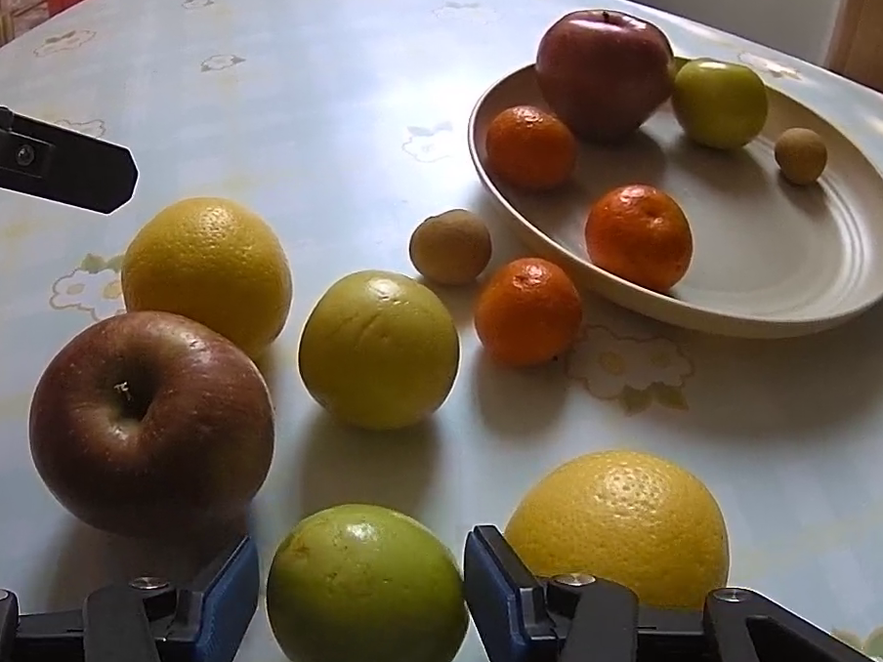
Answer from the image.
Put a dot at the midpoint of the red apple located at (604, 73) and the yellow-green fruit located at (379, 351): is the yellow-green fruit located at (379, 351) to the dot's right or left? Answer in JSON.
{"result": "left"}
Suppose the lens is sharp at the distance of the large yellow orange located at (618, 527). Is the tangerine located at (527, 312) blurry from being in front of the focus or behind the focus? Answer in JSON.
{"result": "behind the focus"}
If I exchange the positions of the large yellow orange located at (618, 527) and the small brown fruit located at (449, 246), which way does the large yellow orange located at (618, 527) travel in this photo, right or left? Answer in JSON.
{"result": "left"}
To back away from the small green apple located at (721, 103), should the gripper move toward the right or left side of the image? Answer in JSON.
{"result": "left"}
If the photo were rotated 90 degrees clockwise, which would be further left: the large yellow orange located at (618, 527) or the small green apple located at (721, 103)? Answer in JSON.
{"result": "the large yellow orange"}
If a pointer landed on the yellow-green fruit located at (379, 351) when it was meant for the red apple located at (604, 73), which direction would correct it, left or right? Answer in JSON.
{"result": "right"}
